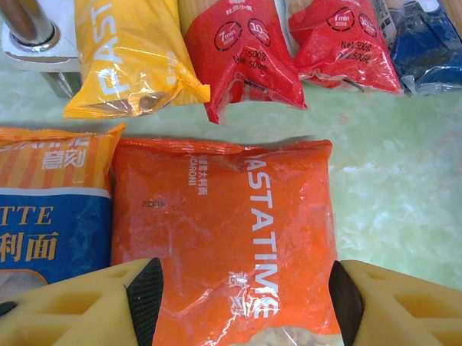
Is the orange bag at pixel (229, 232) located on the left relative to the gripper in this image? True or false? true
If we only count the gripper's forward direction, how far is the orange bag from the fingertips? The orange bag: 8 cm.
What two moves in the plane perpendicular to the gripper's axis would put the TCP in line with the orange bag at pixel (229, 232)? Go 1 cm to the left and 6 cm down.
